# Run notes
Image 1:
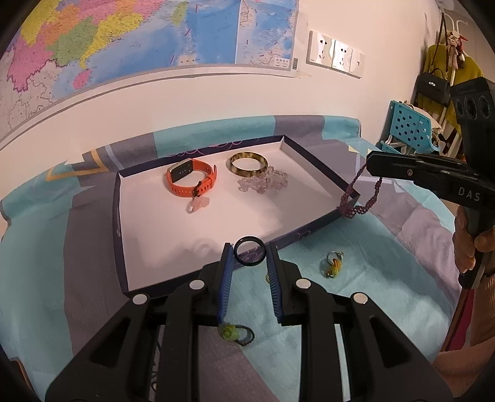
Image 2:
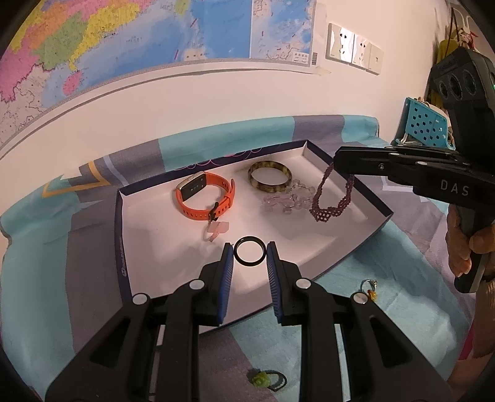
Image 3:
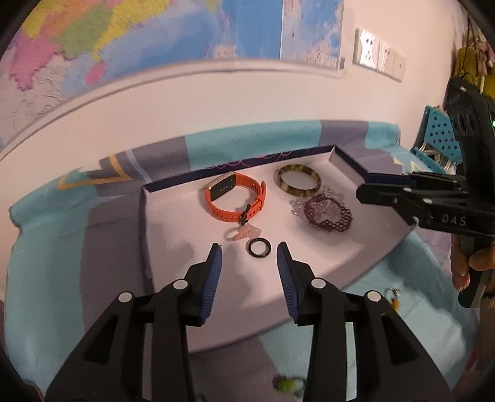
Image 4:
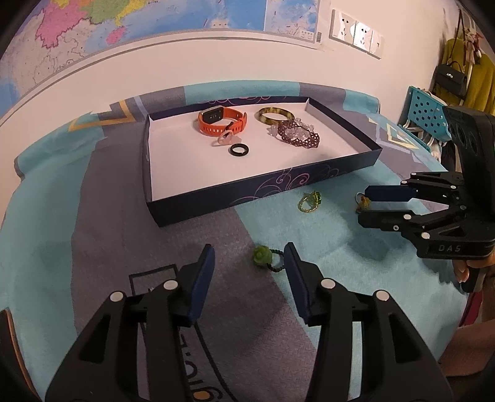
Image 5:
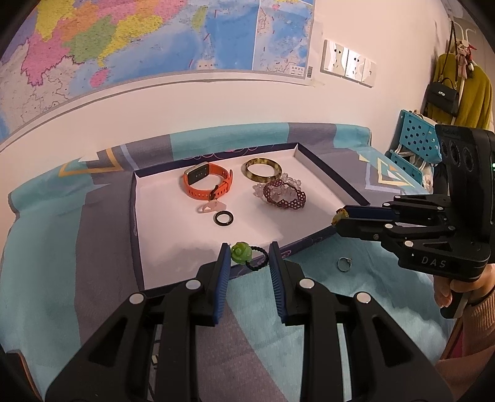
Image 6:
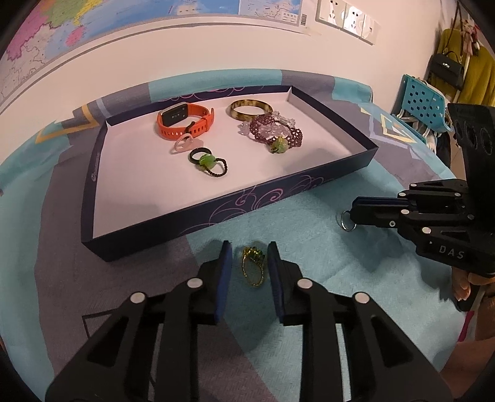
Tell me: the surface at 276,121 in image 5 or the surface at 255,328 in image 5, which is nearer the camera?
surface at 255,328 in image 5
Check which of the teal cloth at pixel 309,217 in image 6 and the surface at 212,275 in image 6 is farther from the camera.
teal cloth at pixel 309,217 in image 6
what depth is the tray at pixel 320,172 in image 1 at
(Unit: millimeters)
291
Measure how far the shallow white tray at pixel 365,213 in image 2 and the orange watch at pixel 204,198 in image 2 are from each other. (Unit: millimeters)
218
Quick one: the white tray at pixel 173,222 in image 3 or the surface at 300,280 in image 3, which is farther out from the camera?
white tray at pixel 173,222 in image 3
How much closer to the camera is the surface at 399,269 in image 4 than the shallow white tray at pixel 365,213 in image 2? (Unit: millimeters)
97
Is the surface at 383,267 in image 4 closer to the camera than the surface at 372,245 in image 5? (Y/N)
Y
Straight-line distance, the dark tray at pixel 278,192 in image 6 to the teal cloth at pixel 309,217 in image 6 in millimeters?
35
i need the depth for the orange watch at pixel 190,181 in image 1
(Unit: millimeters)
266
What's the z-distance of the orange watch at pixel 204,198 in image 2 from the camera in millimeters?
232
